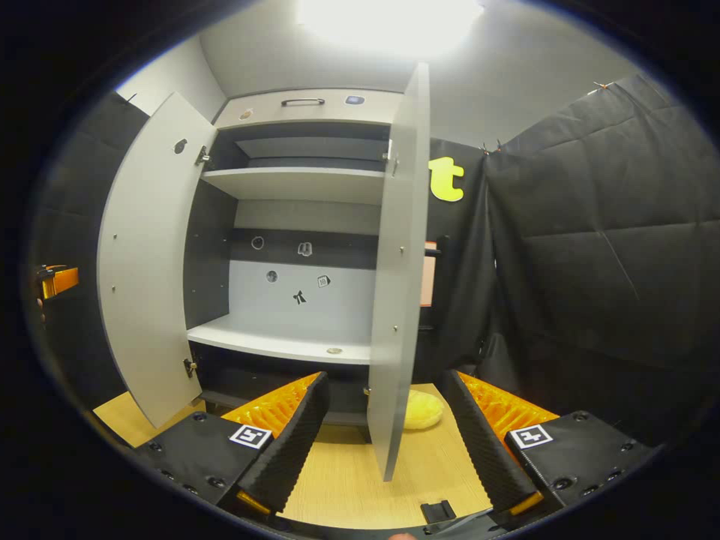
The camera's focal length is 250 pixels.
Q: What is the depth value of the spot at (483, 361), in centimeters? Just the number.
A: 95.4
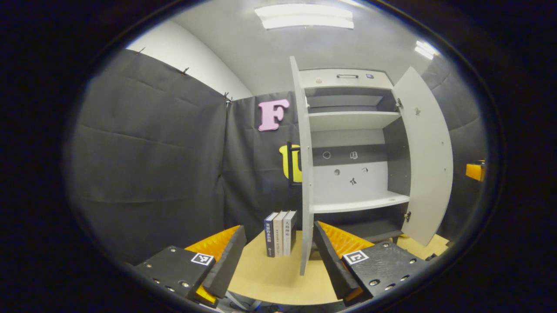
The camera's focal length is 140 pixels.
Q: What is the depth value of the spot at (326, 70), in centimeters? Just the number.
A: 35.2
